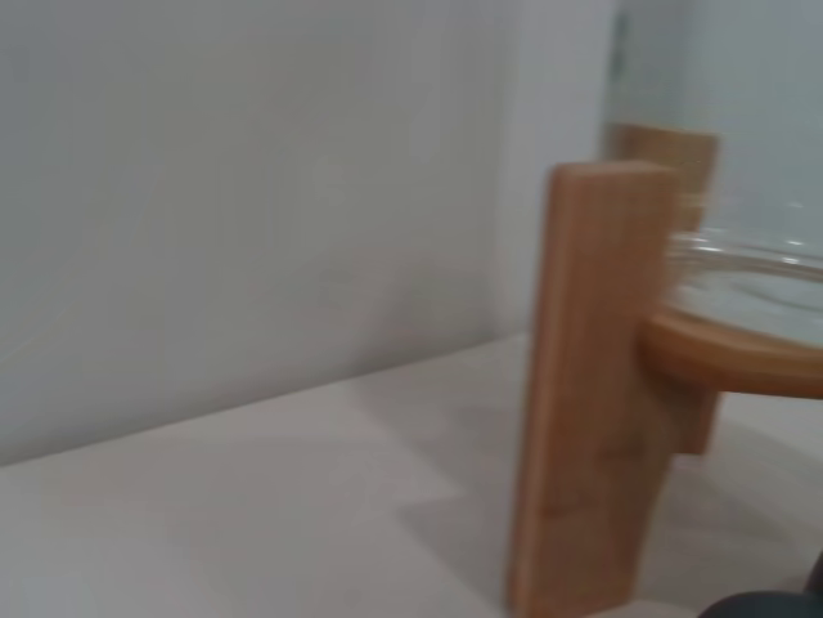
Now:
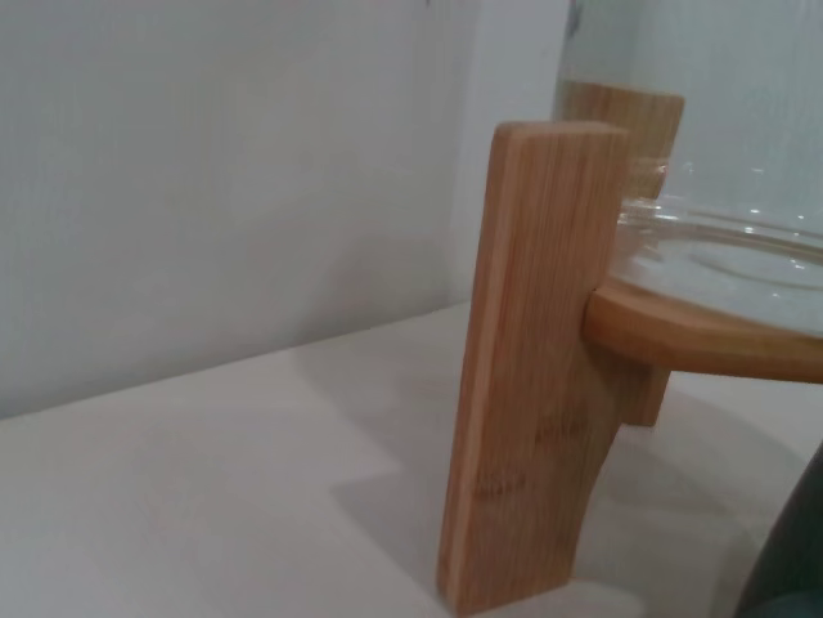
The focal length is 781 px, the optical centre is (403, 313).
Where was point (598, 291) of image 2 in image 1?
[652, 318]
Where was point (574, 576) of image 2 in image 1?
[636, 594]
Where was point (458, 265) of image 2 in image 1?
[506, 300]
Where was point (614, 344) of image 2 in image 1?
[669, 368]
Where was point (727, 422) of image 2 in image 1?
[780, 448]
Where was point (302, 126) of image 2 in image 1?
[359, 173]
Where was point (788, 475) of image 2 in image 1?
out of view
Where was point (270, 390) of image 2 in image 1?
[333, 422]
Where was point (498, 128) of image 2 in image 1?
[552, 169]
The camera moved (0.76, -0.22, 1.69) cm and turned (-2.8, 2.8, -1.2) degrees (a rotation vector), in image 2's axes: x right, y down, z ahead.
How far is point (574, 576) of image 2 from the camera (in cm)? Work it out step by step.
In image 1: (636, 594)
Lens distortion: small
Without the rotation = (636, 594) rotated by (2.8, -2.8, 1.2) degrees = (586, 553)
Disparity in y = 553 - 576 = -23 px
Pixels from centre = 553 - 313 = 240 px
Depth = (focal length * move down - pixels from centre * move ahead) / disparity = (781 * (-0.22) - 240 * 1.69) / (-23) = (-171.82 - 405.6) / (-23) = -577.42 / (-23) = 25.1 cm
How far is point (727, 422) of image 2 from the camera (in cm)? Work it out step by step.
In image 1: (780, 448)
Lens distortion: small
Without the rotation = (780, 448) rotated by (2.8, -2.8, 1.2) degrees = (729, 414)
Disparity in y = 414 - 422 = -8 px, too small to triangulate
Depth by eye: about 36.3 cm
